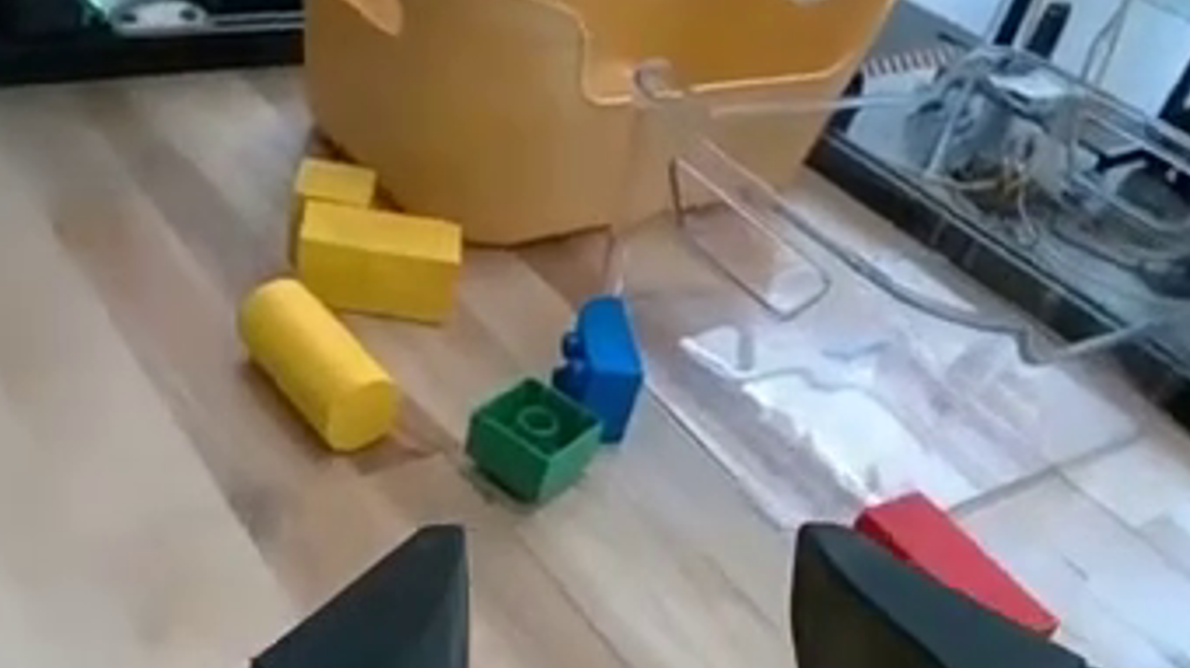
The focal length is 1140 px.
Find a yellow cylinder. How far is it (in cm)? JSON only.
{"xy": [302, 344], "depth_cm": 38.1}
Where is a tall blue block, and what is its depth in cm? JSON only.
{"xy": [596, 375], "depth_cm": 39.3}
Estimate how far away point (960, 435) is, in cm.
46.5
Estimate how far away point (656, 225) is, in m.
0.546
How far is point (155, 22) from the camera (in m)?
0.564
